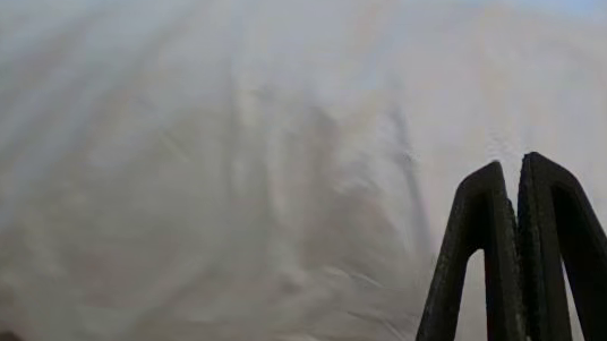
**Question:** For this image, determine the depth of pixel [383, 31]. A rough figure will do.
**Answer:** ~0.86 meters

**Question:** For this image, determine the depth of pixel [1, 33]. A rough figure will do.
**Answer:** ~0.88 meters

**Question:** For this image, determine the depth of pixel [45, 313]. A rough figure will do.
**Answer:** ~0.93 meters

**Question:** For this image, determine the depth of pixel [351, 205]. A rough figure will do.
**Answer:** ~0.77 meters

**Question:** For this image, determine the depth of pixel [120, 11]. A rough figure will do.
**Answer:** ~0.86 meters

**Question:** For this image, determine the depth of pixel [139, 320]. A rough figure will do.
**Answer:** ~0.89 meters

